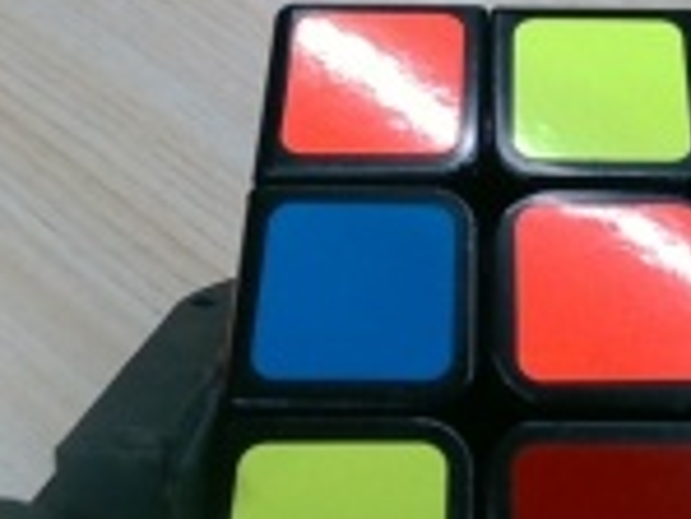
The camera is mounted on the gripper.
camera depth of the point at (572, 437) = 0.06 m
the point at (619, 308) depth value = 0.07 m
range to the puzzle cube @ (623, 345) = 0.07 m
range to the point at (187, 502) = 0.07 m
the point at (211, 433) observed depth = 0.07 m
